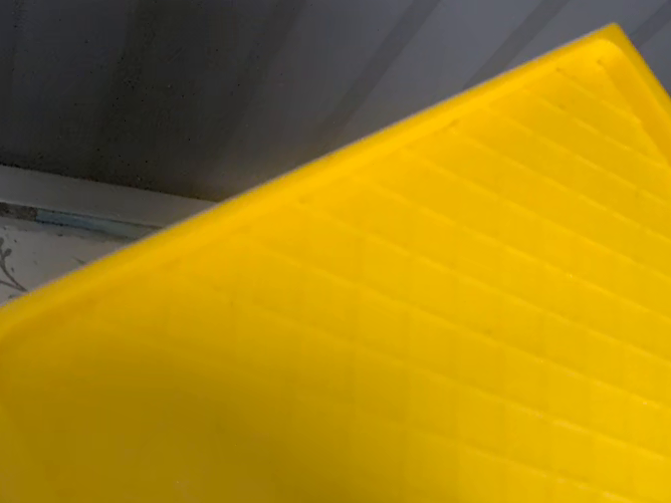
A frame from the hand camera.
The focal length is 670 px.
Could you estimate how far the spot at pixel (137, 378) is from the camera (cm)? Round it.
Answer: 8 cm.
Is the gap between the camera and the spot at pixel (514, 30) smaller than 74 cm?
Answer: Yes.
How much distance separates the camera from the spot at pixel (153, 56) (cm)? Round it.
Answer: 32 cm.
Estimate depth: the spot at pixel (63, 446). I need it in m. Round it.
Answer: 0.07 m.
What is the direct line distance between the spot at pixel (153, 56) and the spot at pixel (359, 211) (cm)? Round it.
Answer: 23 cm.
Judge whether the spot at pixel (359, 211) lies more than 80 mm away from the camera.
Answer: Yes.
